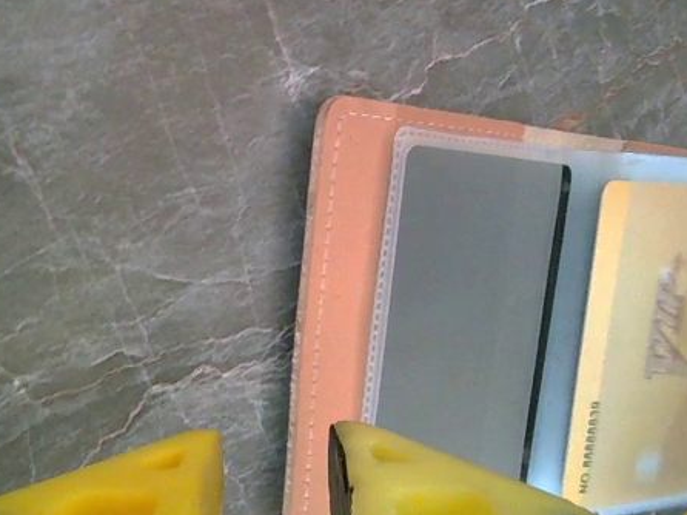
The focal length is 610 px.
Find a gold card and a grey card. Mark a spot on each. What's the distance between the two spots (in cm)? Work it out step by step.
Gold card: at (673, 247), depth ~ 15.4 cm
Grey card: at (479, 227), depth ~ 13.1 cm
Offset in the image plane ~ 5.9 cm
Depth offset = 15.4 - 13.1 = 2.3 cm
Total distance = sqrt(offset in the image plane**2 + depth offset**2) = sqrt(5.9**2 + 2.3**2) = 6.3 cm
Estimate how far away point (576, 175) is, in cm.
14.2
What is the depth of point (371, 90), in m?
0.12
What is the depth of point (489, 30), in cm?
13.7
